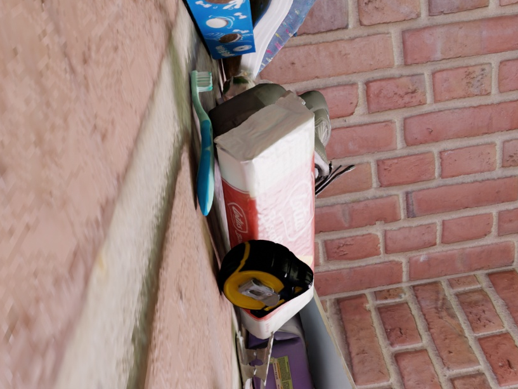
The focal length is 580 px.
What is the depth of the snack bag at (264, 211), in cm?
48.2
